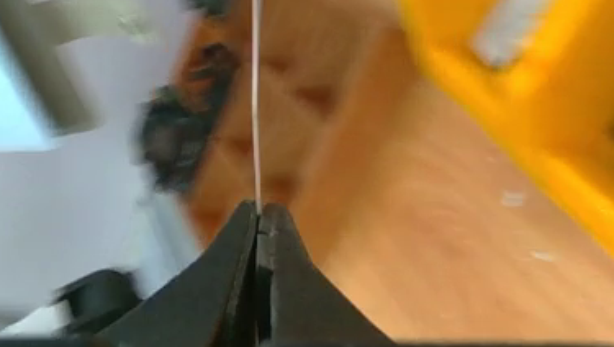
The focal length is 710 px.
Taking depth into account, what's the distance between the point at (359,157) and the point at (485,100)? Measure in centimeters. Somewhere around 15.0 centimeters.
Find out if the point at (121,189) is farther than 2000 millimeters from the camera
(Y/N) N
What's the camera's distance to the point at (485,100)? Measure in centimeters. 40.2 centimeters or so.
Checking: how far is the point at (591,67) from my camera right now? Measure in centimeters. It's about 33.4 centimeters away.
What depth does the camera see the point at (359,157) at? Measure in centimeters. Maybe 53.6 centimeters.
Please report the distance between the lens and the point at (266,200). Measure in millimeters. Depth: 602 millimeters.
